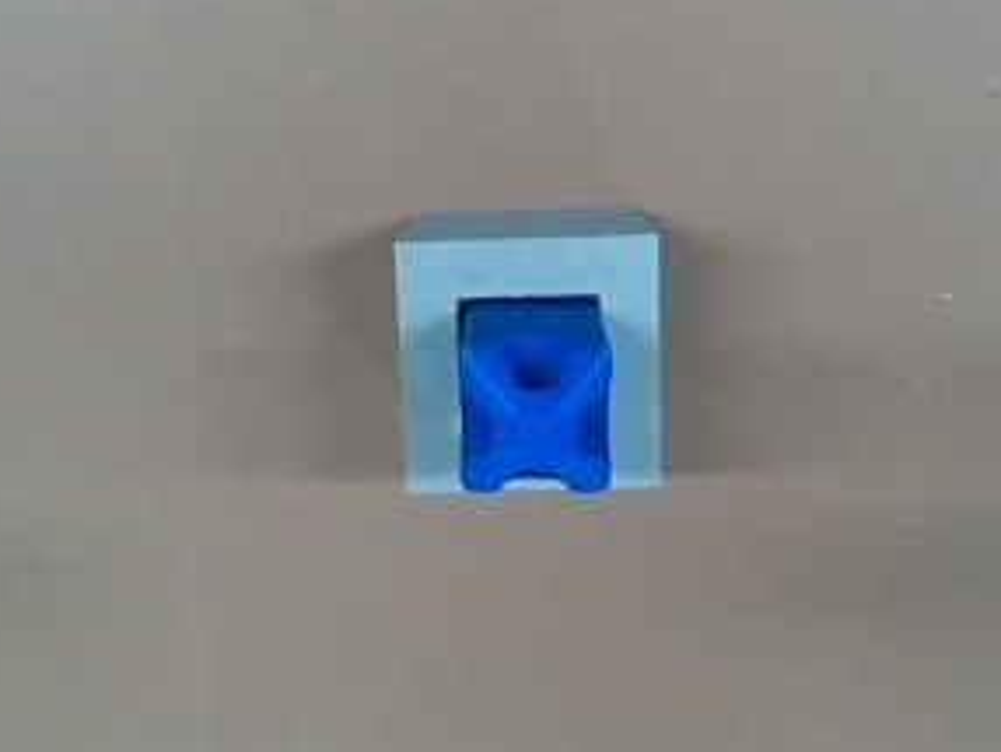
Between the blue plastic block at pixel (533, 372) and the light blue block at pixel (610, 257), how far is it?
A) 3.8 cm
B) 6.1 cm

B

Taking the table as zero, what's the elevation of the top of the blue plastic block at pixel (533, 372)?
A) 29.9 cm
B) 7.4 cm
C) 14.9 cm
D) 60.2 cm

C

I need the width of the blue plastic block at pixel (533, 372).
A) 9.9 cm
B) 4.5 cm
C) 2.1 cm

B

